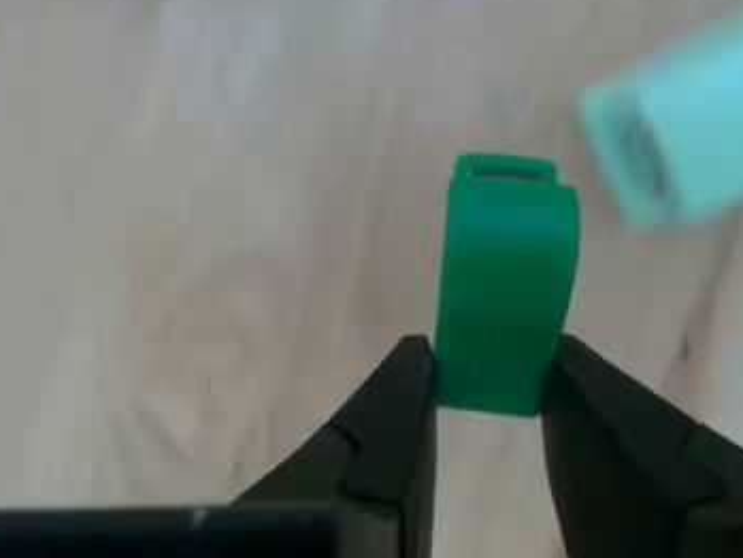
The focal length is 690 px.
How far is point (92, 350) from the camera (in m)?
0.16
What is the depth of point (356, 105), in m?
0.16
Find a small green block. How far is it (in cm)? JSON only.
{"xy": [501, 282], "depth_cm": 9.2}
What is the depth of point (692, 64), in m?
0.13
